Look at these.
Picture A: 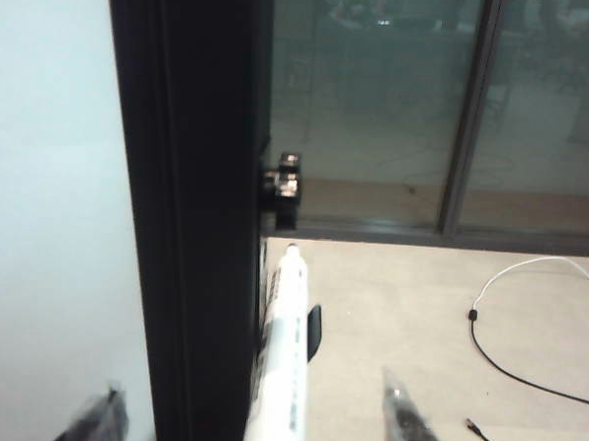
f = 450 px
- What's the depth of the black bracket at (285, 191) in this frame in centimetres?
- Around 12.0 cm
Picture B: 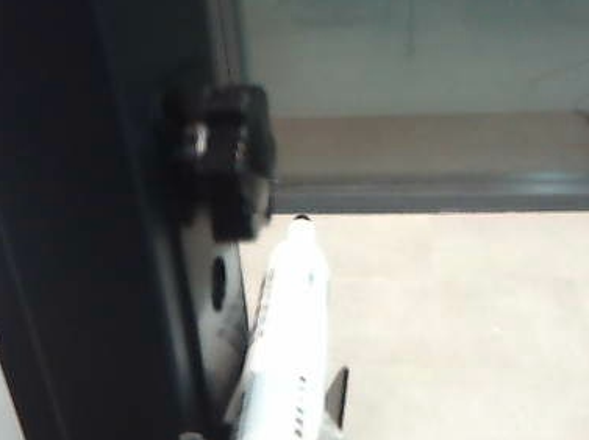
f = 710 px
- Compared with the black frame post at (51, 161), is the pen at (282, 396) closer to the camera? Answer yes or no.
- No
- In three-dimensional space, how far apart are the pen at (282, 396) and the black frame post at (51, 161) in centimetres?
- Around 5.3 cm
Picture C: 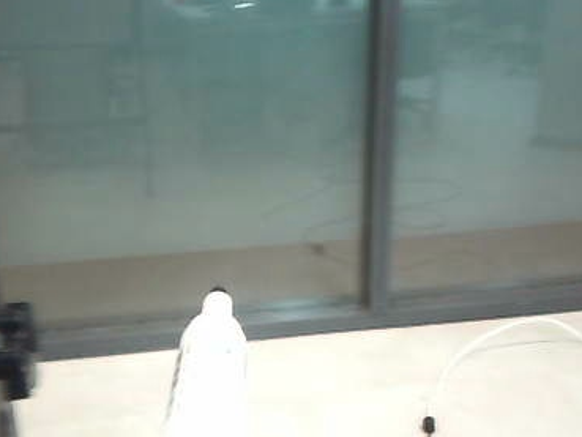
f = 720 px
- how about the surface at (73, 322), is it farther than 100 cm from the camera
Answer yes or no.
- Yes
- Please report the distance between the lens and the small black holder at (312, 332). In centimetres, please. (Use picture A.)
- Around 15.0 cm
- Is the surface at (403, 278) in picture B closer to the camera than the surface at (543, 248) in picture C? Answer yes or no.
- Yes
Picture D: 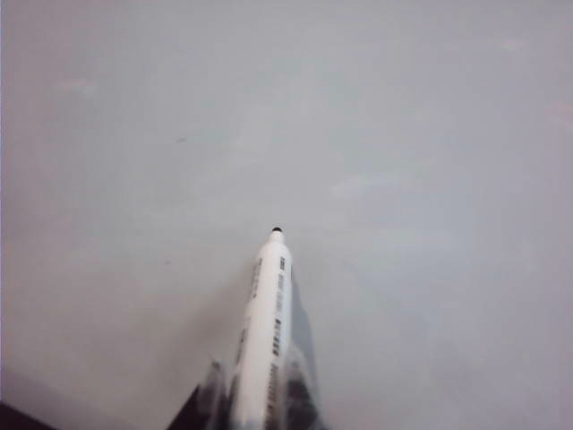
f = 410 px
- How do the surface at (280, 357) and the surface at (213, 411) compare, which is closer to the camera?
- The surface at (213, 411)
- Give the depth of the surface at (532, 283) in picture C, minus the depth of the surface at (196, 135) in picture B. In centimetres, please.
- 199.5 cm
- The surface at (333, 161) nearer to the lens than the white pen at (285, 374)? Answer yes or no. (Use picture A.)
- No
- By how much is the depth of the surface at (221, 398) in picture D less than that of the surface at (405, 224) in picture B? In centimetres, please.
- 174.6 cm
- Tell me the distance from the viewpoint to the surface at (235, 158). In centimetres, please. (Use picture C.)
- Around 181.3 cm
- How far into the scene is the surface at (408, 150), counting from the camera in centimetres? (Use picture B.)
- Around 182.5 cm
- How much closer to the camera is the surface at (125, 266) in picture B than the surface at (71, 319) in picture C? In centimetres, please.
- 177.9 cm
